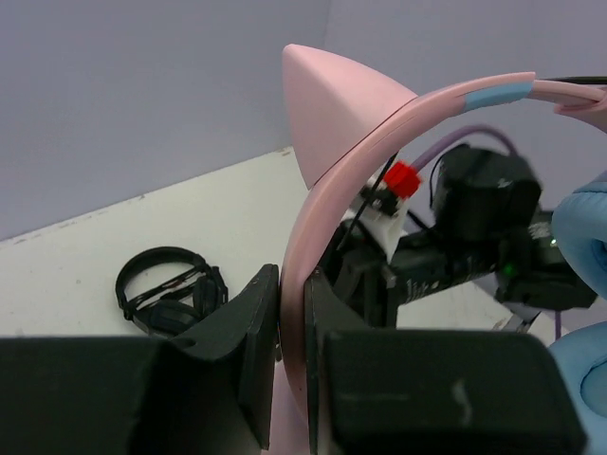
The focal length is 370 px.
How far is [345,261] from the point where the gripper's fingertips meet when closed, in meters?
0.136

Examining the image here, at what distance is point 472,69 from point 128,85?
0.633 meters

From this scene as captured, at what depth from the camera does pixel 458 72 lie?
710mm

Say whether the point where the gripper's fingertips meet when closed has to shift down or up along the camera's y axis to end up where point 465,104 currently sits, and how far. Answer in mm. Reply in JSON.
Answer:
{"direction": "up", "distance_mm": 60}

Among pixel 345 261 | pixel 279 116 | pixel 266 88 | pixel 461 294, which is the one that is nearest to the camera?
pixel 345 261

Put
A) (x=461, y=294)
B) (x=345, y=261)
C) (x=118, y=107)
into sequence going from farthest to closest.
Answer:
(x=461, y=294) > (x=118, y=107) > (x=345, y=261)

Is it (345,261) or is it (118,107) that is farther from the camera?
(118,107)

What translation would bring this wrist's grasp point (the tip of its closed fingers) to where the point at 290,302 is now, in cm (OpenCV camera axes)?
(0.1, 0.8, -2.3)

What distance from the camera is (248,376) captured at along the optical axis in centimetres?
7.2

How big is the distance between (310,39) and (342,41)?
77 millimetres

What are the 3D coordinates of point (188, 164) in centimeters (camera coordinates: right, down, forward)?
(-27.1, -15.6, 85.0)

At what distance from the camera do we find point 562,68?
1.938 feet

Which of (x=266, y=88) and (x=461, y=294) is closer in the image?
(x=461, y=294)

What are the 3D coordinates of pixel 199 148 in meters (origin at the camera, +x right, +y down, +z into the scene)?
(-0.244, -0.192, 0.847)

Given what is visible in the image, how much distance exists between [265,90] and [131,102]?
1.044ft

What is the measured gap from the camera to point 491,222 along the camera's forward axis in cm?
28.0

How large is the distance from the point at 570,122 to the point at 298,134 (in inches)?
26.31

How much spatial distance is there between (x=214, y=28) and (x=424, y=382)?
804 mm

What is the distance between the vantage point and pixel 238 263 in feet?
2.365

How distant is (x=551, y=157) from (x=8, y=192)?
94.6 centimetres

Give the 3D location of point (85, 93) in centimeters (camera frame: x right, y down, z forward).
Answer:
(-36.9, -23.3, 61.4)

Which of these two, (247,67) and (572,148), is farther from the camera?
(247,67)

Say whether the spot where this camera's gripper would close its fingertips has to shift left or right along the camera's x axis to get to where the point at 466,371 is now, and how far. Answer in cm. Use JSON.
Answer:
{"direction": "right", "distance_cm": 2.0}

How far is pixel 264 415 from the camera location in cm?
9.7

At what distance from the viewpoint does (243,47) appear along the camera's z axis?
2.521ft

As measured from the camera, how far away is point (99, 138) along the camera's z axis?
2.210 feet

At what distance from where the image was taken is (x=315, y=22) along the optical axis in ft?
2.821
